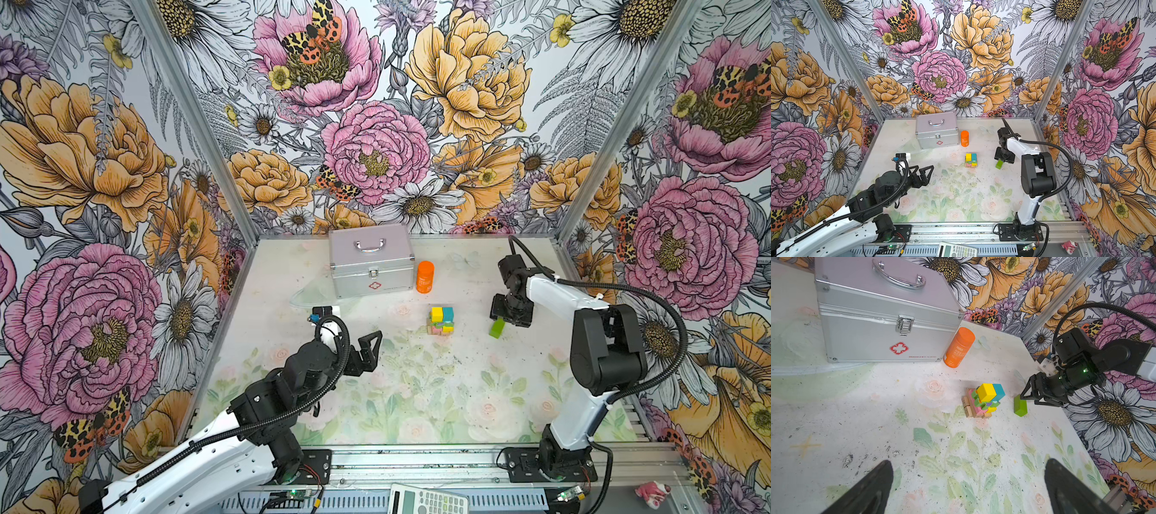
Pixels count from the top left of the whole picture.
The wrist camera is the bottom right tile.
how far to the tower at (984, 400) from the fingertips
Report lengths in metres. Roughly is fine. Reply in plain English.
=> The Euclidean distance from the gripper fingertips to the tower at (984, 400) is 0.28 metres.
